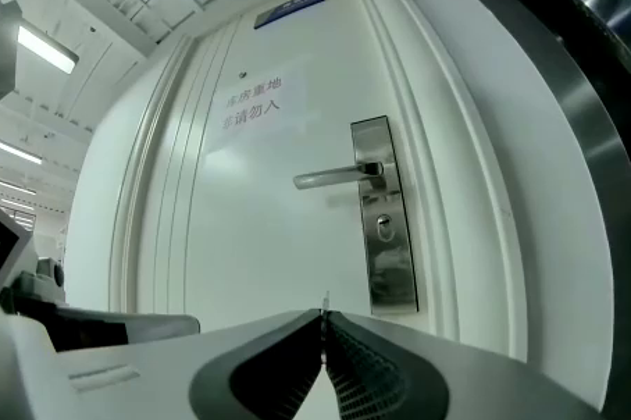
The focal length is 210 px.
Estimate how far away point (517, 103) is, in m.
0.25
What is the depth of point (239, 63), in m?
0.58
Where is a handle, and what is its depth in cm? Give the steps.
Pixel: (362, 171)
Edge pixels: (293, 183), (383, 168)
Apparent size = √((383 − 293)² + (183 − 168)²) = 91 px
Actual size ≈ 13.3 cm
Distance from the camera = focal length × actual size ÷ apparent size = 210 × 13.3 ÷ 91 = 30.7 cm
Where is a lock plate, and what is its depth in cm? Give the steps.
Pixel: (389, 278)
Edge pixels: (361, 219), (404, 213)
Apparent size = √((404 − 361)² + (219 − 213)²) = 43 px
Actual size ≈ 6.5 cm
Distance from the camera = focal length × actual size ÷ apparent size = 210 × 6.5 ÷ 43 = 31.7 cm
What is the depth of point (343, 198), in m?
0.36
